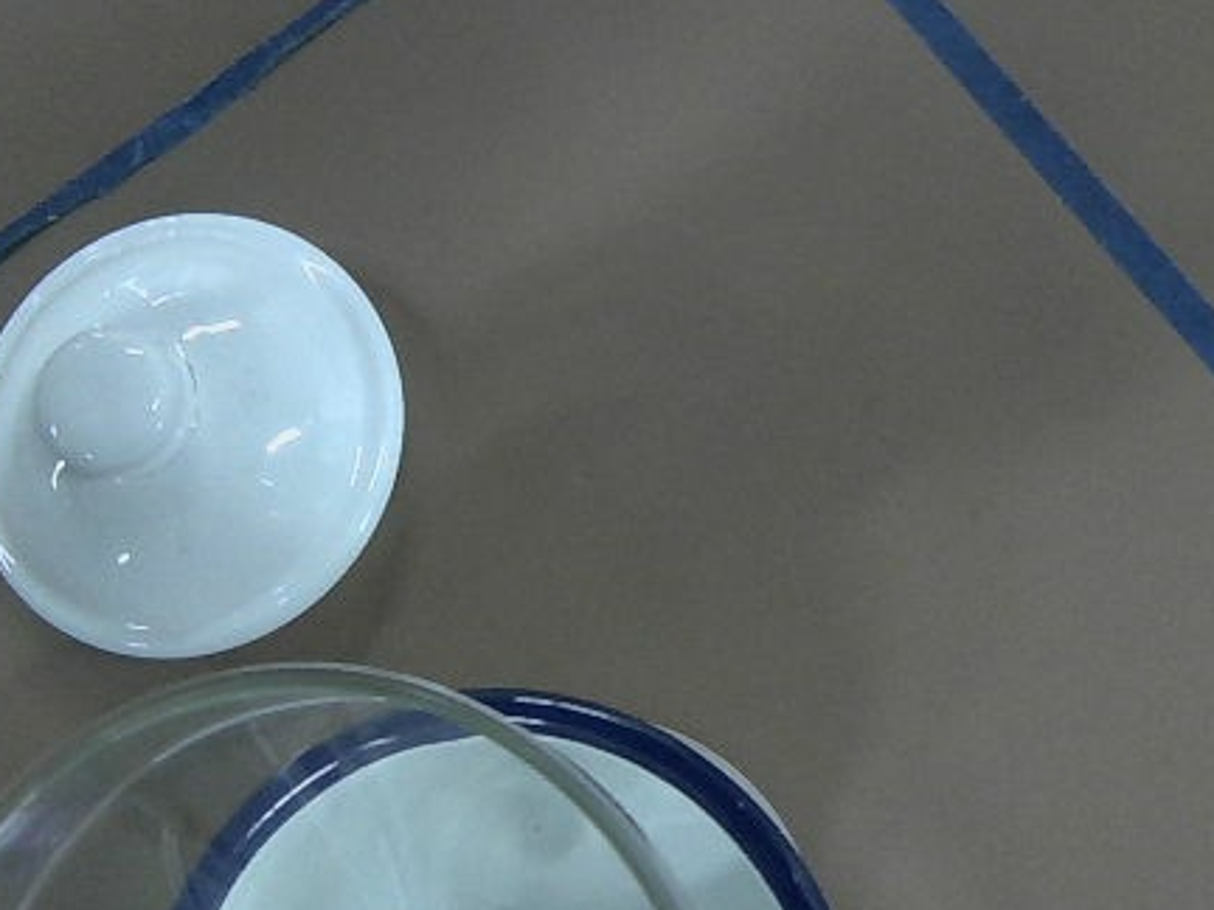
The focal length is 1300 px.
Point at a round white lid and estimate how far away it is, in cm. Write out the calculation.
Pixel: (184, 417)
Endpoints: (185, 217), (185, 655)
Size in the image = 655 - 217 = 438 px
Physical size ~ 10.5 cm
Depth = focal length * physical size / size in the image = 1300 * 10.5 / 438 = 31.2 cm
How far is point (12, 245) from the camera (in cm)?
33.9
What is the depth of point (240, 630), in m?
0.30
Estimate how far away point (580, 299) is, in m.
0.32
